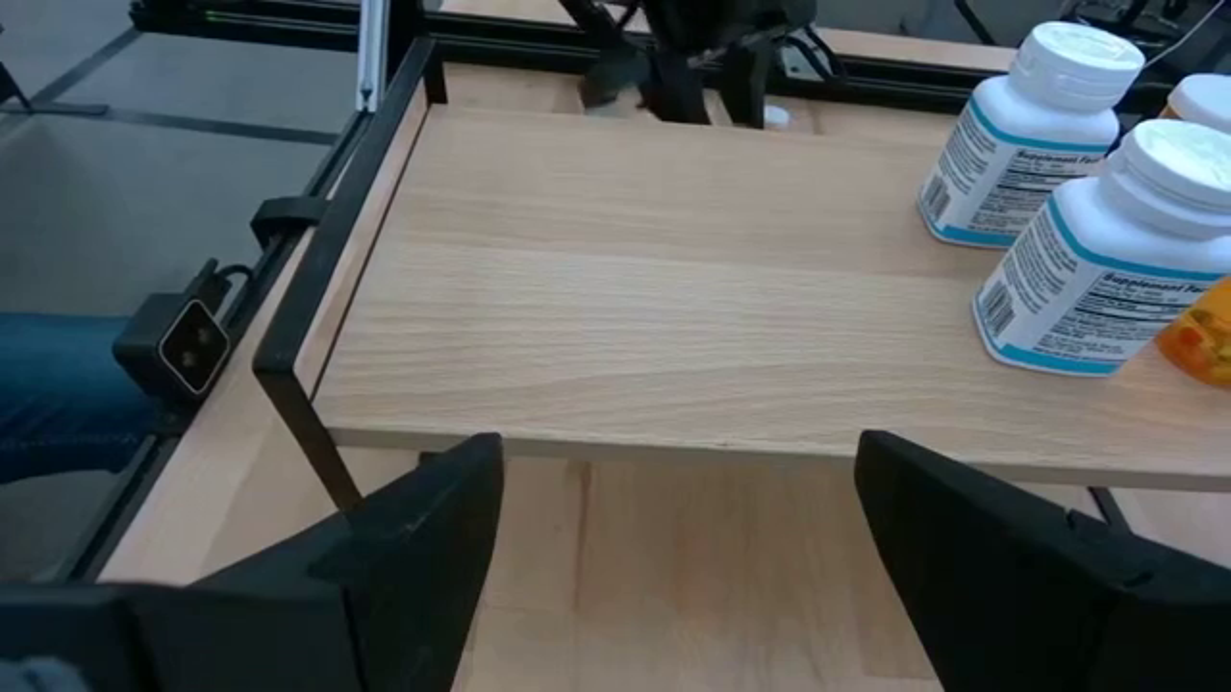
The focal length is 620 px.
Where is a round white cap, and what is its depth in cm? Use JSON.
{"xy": [1080, 66], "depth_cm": 21.3}
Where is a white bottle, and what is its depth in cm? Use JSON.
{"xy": [1035, 131], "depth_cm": 23.0}
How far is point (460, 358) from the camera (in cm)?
21.3
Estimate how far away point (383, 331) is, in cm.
21.8
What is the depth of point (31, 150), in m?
1.82
